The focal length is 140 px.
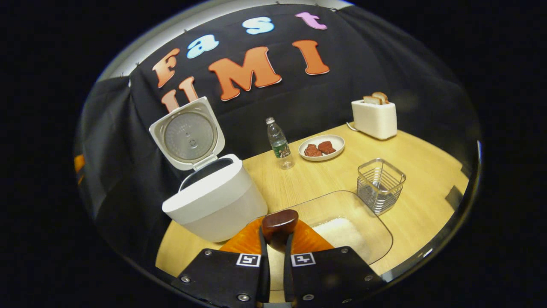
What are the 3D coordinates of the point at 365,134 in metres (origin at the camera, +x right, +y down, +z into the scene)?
(0.428, -0.123, 0.543)

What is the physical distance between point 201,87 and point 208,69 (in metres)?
0.130

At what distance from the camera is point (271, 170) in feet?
1.896

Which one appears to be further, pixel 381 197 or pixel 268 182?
pixel 268 182

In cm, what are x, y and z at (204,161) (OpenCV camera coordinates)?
(-28.3, 1.9, 49.4)

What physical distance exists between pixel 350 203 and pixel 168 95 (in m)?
1.127

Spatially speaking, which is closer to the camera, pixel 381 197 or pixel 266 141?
pixel 381 197

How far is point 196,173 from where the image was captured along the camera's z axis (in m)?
0.431

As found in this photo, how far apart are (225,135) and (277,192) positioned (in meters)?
0.557

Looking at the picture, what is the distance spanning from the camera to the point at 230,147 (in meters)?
0.828

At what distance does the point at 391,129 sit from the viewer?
39.6cm

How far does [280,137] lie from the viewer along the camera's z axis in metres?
0.501

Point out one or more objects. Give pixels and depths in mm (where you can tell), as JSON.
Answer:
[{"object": "dark wooden spoon", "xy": [280, 222]}, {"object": "glass dish", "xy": [375, 233]}, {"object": "wire chopstick holder", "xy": [380, 184]}, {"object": "table", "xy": [427, 171]}, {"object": "white rice cooker", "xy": [216, 202], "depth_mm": 234}, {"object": "water bottle", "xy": [280, 143]}]

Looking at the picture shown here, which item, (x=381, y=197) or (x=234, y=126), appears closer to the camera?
(x=381, y=197)

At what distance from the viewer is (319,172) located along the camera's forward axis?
1.439 feet

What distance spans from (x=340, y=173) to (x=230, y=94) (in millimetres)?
709

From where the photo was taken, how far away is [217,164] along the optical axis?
0.460 meters

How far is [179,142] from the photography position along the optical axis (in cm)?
41.2
